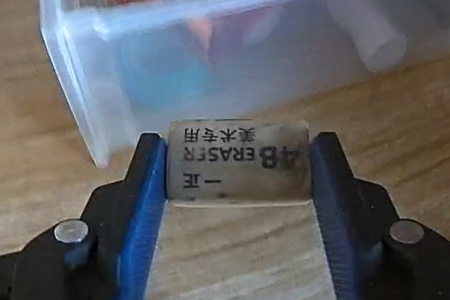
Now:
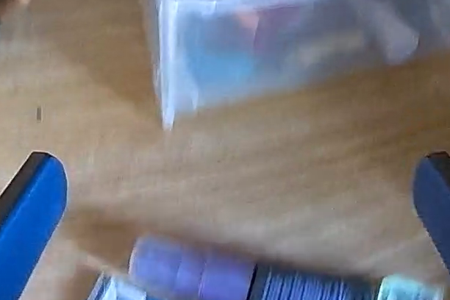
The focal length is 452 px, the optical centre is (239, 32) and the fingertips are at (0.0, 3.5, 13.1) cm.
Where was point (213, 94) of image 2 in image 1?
[158, 120]
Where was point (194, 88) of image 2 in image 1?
[129, 115]
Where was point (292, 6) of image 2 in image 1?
[253, 8]
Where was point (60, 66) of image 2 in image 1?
out of view
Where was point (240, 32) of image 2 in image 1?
[189, 44]
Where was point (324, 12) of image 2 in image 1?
[293, 13]
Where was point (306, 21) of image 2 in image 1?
[273, 25]
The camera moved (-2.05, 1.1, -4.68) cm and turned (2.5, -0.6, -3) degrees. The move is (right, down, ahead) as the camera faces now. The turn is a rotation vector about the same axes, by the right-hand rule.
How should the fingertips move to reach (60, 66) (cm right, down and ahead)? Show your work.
Same point in image 1: out of view, so can't triangulate
Estimated depth ~ 22.6 cm
Right of the camera ~ -9.5 cm
Down from the camera ~ 1.8 cm
From the fingertips = (right, down, depth) - fingertips = (-9.5, 1.8, 22.6) - (0.0, 3.5, 13.1) = (-9.5, -1.7, 9.5) cm
If I closed now, would that point be between the fingertips? no
